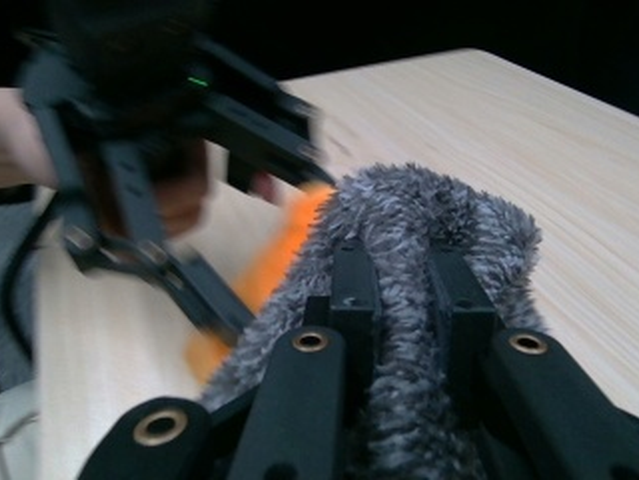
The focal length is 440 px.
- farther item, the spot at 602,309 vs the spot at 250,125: spot at 602,309
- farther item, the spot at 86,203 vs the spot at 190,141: spot at 190,141
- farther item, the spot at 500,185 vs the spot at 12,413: spot at 500,185
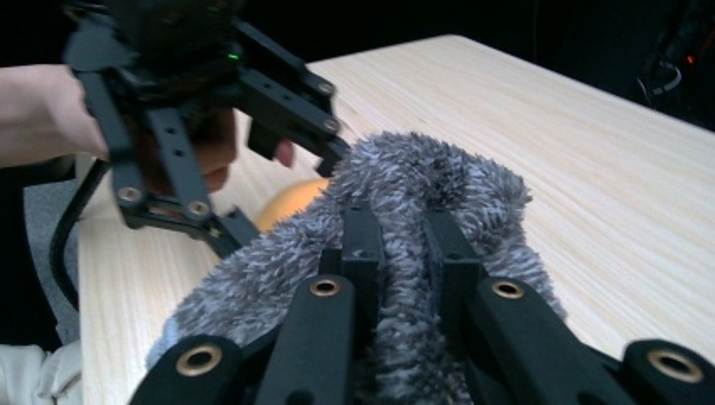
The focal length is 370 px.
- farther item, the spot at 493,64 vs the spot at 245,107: spot at 493,64
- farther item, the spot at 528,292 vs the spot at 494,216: spot at 494,216
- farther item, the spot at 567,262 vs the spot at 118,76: spot at 567,262
